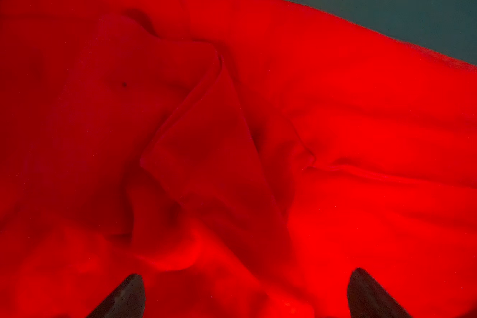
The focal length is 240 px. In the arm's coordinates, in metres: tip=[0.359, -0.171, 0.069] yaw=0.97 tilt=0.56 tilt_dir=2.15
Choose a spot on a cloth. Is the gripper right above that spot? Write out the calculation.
Cloth: pixel (155, 122)
Where the gripper would land: (224, 231)
Offset right in the image ~ -0.038 m
Offset up in the image ~ 0.057 m
Image right, in the arm's axes = (cos(yaw), sin(yaw)) = (cos(0.97), sin(0.97)) = (0.565, 0.825)
Image up, in the arm's axes = (-sin(yaw), cos(yaw)) = (-0.825, 0.565)
Move = offset right * image right + offset up * image up = -0.038 * (0.565, 0.825) + 0.057 * (-0.825, 0.565) = (-0.068, 0.001) m
New position = tip + move = (0.359, -0.171) + (-0.068, 0.001) = (0.291, -0.170) m
Distance to move = sqrt((-0.068)**2 + 0.001**2) = 0.068 m
Lined up (within 0.02 m)? 0.068 >= 0.02, so no
